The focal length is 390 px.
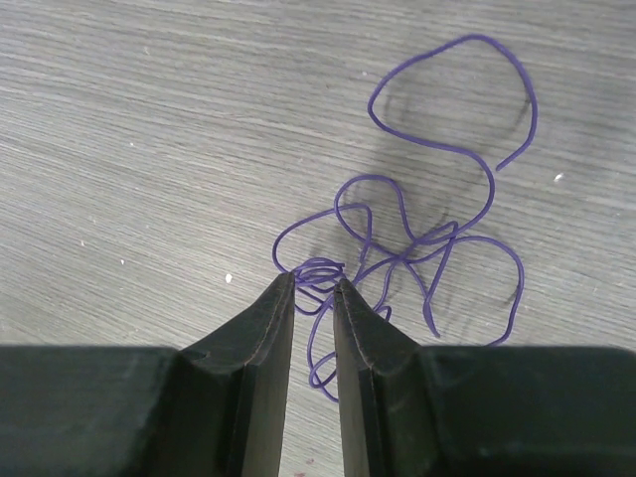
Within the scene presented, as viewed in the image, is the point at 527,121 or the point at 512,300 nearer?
the point at 527,121

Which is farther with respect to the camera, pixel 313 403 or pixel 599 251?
pixel 313 403

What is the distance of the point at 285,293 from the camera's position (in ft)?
0.399

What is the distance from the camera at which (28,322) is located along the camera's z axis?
0.307 metres

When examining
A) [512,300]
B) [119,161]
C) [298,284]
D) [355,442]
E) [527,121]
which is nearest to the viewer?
[355,442]

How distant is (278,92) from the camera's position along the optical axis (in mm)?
187

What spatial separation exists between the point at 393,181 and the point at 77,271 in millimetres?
229

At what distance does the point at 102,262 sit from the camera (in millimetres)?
260

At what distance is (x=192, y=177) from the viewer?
0.217m

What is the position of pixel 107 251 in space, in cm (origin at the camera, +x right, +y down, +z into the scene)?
(-14.0, 0.9, 25.5)

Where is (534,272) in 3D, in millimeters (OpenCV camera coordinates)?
(95, 15, 171)

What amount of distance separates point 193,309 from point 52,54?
17.3cm

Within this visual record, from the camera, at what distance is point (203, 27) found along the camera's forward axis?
19.1cm

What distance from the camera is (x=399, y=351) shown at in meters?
0.078

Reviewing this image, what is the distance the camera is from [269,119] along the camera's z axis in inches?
7.58

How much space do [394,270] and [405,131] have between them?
66 mm

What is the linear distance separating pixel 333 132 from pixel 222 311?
0.126 metres

